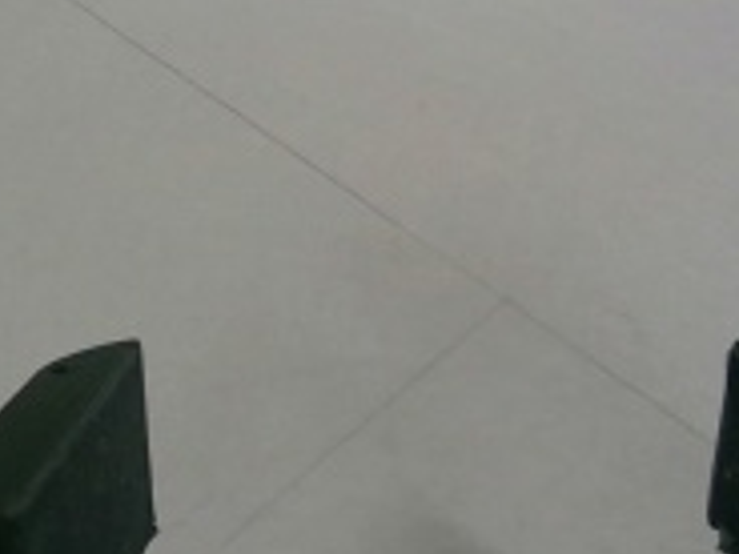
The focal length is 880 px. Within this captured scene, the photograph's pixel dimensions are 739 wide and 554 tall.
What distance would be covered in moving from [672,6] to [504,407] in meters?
0.143

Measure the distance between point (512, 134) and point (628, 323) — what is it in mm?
57

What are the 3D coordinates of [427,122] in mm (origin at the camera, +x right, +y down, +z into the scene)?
(13, -35, 205)

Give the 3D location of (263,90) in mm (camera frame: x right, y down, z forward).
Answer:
(-25, -44, 210)

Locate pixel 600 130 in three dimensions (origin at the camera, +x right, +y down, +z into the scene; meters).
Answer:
(0.053, -0.033, 0.207)

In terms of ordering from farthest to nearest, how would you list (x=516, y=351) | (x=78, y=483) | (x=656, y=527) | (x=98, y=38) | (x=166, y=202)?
(x=98, y=38) → (x=166, y=202) → (x=516, y=351) → (x=656, y=527) → (x=78, y=483)

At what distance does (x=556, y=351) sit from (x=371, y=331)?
35 mm

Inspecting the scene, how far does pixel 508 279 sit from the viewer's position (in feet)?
0.573

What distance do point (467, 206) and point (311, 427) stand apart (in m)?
0.064

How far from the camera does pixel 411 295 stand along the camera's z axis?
17.1 centimetres

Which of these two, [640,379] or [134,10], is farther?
[134,10]

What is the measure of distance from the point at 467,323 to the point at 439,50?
0.284 feet

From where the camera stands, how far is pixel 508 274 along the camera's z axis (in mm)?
175

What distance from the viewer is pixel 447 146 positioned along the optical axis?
7.86 inches

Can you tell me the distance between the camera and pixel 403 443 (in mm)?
148

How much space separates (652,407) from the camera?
15.6 cm

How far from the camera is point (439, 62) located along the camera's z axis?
22.0 centimetres

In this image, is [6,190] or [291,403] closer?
[291,403]

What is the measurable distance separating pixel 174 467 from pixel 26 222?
0.220 feet

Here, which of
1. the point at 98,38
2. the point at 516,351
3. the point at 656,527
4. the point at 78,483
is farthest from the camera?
the point at 98,38

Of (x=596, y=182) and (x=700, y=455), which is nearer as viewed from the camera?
(x=700, y=455)

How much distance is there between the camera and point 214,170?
19.1 cm

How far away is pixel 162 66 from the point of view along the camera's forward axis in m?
0.215
